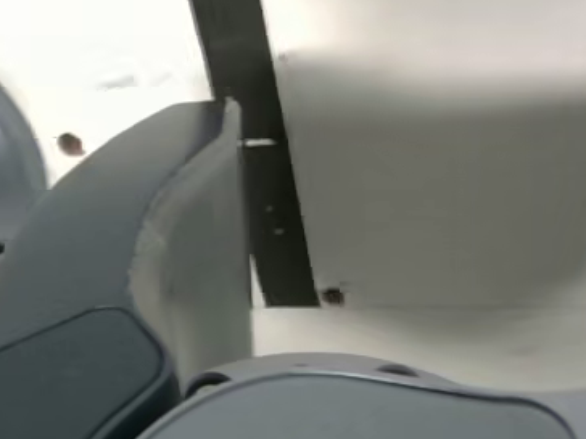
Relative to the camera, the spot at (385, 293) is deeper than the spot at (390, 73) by 4.8 centimeters.
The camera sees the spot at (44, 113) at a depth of 19.5 centimeters.
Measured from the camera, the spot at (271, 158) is 19.5 centimeters away.
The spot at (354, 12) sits 16.4 centimeters from the camera.
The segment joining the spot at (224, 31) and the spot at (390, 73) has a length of 4.7 centimeters.
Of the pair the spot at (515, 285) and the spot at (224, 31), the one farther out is the spot at (515, 285).
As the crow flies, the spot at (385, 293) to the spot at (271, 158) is 6.4 centimeters.
